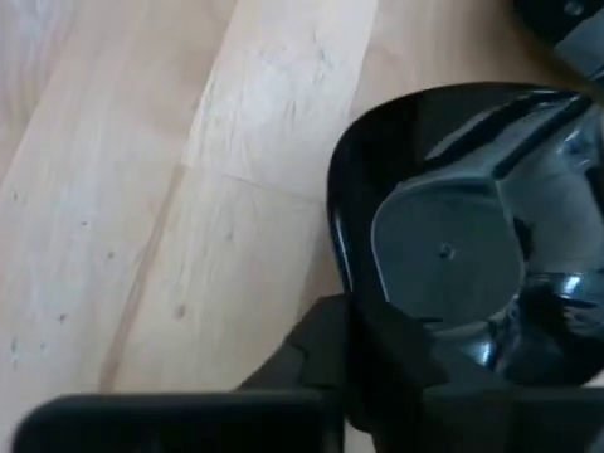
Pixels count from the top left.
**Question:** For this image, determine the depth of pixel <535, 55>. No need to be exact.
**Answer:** Looks like 0.15 m.

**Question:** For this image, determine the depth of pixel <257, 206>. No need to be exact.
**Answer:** Looks like 0.13 m.

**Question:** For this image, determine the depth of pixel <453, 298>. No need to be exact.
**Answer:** Looks like 0.11 m.

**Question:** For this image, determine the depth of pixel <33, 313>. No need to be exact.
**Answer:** Looks like 0.11 m.

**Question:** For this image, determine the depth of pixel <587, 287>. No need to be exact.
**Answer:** Looks like 0.11 m.

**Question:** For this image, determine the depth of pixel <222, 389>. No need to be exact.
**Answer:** Looks like 0.11 m.

